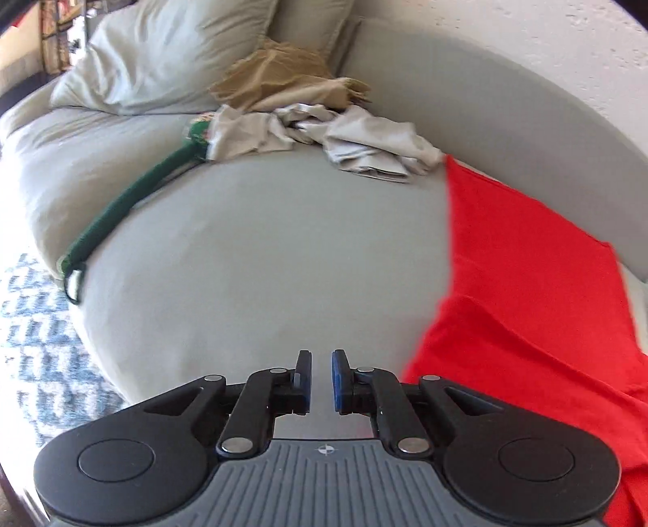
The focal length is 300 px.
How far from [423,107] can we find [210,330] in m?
0.584

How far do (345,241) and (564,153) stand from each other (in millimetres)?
520

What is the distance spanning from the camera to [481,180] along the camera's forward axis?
17.28 inches

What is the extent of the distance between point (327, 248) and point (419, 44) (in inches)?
21.81

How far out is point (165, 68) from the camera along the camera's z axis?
458 millimetres

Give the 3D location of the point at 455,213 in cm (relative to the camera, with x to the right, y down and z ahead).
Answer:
(16.8, -9.3, 35.9)

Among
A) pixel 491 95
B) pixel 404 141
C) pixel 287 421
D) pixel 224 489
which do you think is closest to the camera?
pixel 224 489

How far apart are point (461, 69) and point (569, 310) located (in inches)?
19.87

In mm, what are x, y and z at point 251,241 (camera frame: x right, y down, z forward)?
(-69, -39, 265)

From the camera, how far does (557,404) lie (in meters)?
0.183

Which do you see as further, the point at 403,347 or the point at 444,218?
the point at 444,218

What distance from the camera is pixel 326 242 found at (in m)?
0.284

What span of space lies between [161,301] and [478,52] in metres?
0.696

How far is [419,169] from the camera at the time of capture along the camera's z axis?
1.350 ft

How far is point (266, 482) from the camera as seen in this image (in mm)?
48

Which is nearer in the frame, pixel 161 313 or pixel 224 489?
pixel 224 489

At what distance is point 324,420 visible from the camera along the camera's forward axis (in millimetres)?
169

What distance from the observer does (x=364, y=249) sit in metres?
0.287

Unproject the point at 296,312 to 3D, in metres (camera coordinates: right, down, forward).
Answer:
(-0.022, 0.020, 0.219)

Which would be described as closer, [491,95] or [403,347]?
[403,347]

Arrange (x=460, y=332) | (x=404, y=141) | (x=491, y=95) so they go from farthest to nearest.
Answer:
(x=491, y=95)
(x=404, y=141)
(x=460, y=332)

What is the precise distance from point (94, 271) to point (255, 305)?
0.178 meters

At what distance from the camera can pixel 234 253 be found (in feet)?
0.820
